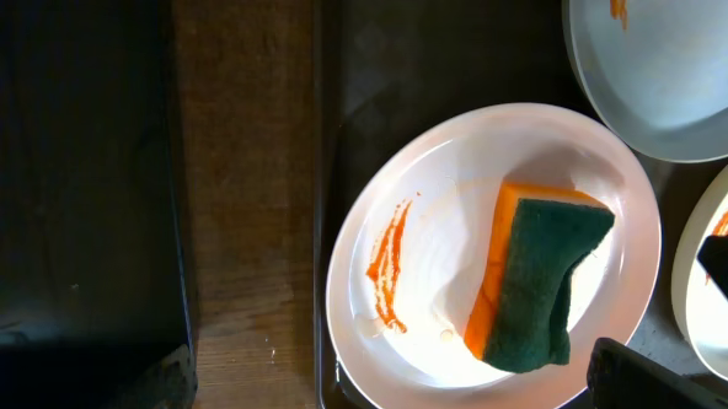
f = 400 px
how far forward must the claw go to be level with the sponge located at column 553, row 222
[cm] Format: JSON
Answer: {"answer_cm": 10.1}
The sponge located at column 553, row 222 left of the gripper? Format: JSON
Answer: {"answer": false}
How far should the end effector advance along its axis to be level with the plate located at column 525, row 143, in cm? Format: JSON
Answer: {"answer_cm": 13.3}
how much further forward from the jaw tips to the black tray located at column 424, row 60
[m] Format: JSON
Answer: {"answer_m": 0.132}
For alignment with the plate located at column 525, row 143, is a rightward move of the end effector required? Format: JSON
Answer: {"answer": true}
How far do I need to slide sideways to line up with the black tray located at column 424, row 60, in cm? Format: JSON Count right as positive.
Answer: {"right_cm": 1.5}
